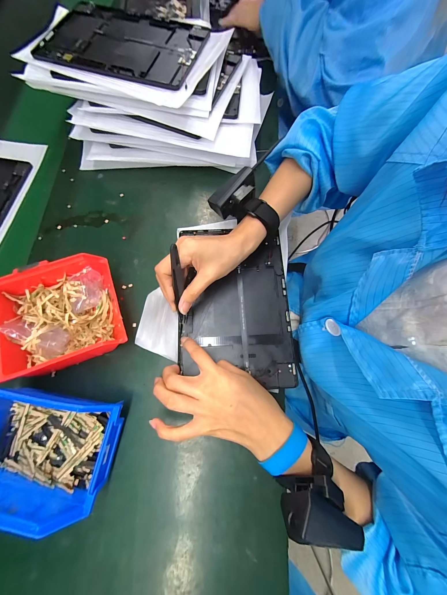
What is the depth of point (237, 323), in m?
0.32
